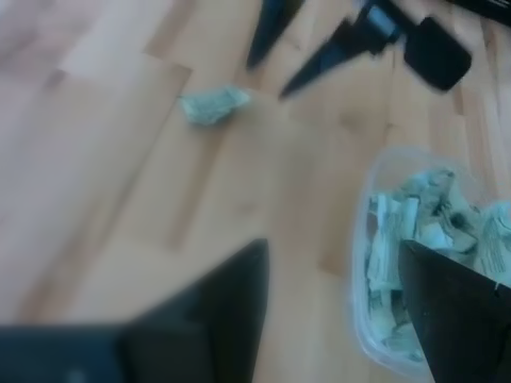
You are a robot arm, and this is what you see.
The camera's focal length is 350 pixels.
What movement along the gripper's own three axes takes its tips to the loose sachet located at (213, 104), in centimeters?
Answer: 8.2 to the left, then 2.9 up, then 18.3 forward
